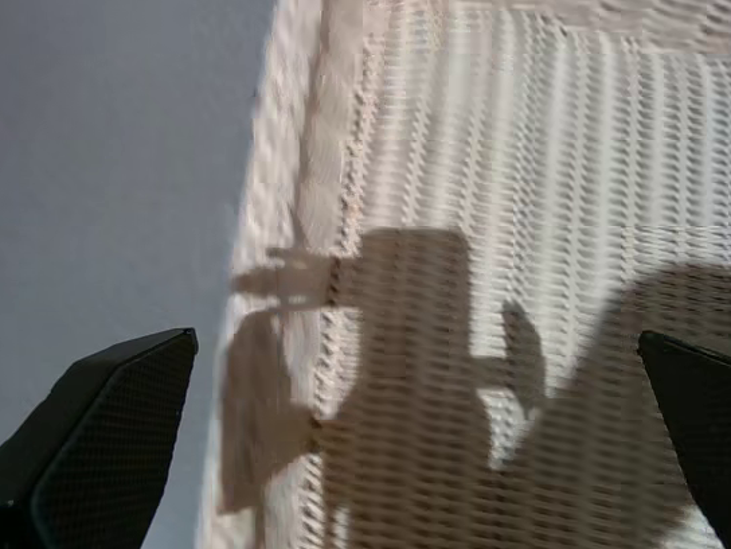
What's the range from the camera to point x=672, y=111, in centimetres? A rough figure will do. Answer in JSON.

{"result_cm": 24}

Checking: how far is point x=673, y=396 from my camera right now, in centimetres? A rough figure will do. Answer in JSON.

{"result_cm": 10}

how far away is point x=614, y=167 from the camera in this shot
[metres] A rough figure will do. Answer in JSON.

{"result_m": 0.24}

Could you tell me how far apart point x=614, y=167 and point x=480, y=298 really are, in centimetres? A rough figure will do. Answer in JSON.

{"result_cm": 9}

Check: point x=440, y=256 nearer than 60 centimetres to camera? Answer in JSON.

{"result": true}

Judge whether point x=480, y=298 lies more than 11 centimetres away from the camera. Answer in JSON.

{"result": true}

